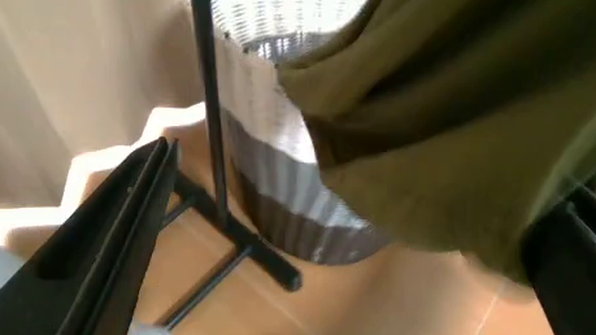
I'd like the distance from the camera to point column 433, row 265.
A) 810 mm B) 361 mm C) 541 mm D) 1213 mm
A
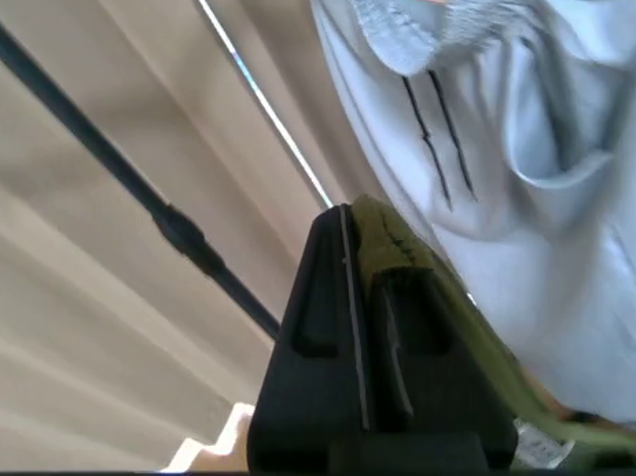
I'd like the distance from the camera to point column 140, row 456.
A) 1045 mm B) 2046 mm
A
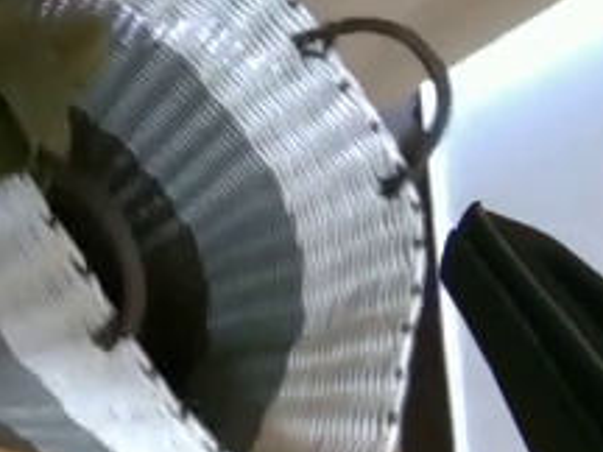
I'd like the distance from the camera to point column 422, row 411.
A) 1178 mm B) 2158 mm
A
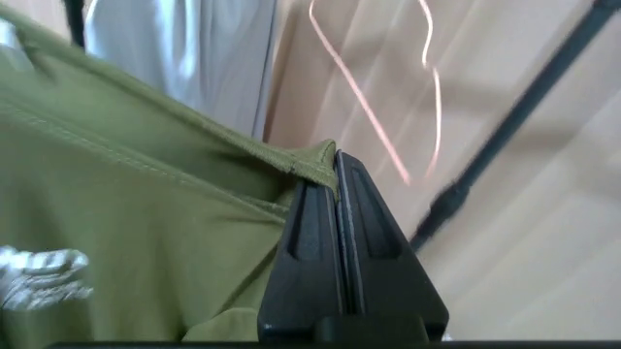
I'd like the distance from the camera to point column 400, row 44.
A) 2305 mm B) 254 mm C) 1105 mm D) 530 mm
D
